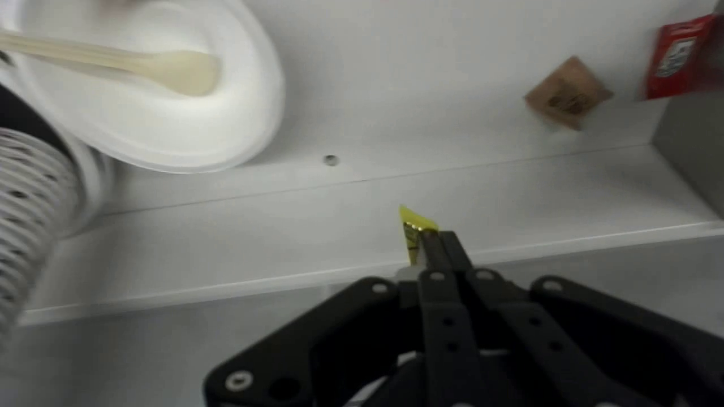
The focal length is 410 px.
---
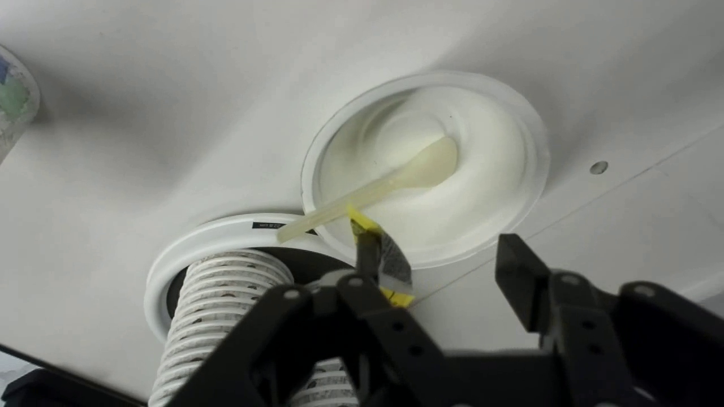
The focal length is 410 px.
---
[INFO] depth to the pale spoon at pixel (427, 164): 29.5 cm.
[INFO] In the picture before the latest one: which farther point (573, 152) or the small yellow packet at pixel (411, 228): Point (573, 152).
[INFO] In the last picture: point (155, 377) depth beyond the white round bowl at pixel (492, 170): 20.4 cm.
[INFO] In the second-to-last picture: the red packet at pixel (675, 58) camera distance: 33.4 cm.
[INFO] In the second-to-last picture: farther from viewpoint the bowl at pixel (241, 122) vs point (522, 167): Point (522, 167).
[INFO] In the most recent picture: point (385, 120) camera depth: 27.7 cm.
